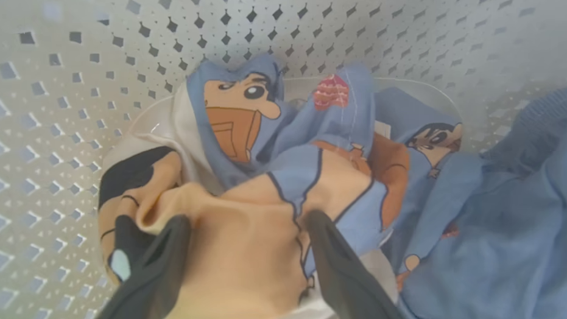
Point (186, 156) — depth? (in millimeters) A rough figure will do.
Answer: 134 mm
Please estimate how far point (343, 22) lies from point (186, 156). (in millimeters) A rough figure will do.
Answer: 89 mm
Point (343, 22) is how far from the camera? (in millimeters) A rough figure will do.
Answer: 132 mm
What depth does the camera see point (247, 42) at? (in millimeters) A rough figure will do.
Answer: 127 mm
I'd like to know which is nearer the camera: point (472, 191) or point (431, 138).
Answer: Point (472, 191)
